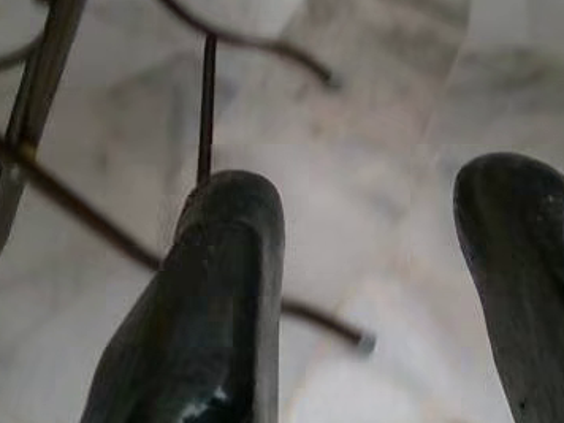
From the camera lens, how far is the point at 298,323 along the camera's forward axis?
2.718ft

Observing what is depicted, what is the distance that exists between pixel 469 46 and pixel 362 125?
28.9 cm

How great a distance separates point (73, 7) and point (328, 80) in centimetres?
56.7

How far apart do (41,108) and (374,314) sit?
0.48 metres

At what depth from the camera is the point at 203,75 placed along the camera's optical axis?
1.00 metres

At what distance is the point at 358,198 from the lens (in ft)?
3.08

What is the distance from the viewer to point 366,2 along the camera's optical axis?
1214mm

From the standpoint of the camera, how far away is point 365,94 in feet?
3.49

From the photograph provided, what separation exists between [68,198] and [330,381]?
38.0 cm

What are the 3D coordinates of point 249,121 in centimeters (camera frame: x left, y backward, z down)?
(5.1, -103.0, -14.3)

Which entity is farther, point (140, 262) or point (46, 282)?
point (46, 282)

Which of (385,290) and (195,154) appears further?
(195,154)

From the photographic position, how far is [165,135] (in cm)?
100.7

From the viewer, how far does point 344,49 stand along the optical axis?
113.4 centimetres

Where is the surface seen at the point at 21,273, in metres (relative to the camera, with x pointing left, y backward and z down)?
(0.352, -0.889, 0.084)

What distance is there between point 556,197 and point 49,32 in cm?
56.8

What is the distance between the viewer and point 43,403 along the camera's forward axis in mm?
801

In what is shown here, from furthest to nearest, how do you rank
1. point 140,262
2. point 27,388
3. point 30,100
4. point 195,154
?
1. point 195,154
2. point 27,388
3. point 140,262
4. point 30,100

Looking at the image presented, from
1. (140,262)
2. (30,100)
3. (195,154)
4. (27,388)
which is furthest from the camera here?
(195,154)

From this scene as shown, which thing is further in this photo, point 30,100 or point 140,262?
point 140,262

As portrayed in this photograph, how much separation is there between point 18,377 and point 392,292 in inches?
19.21

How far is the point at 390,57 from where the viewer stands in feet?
3.68

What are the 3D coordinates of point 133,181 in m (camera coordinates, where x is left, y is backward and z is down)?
(0.216, -0.954, -0.044)
